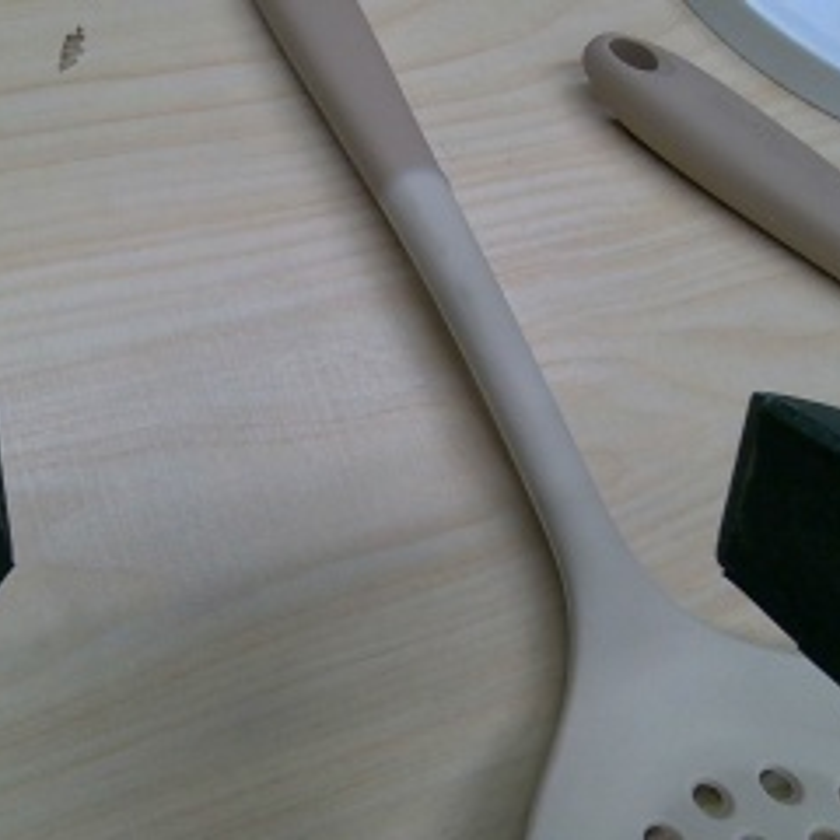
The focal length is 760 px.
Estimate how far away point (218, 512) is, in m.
0.160
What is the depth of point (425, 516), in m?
0.163
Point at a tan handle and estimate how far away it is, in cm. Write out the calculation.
Pixel: (691, 117)
Endpoints: (763, 230), (816, 156)
Size in the image = sqrt((816 - 763)^2 + (230 - 156)^2) = 91 px
Real size ≈ 2.1 cm
Distance from the camera = focal length * real size / size in the image = 760 * 2.1 / 91 = 17.5 cm
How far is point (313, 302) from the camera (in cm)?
18.0
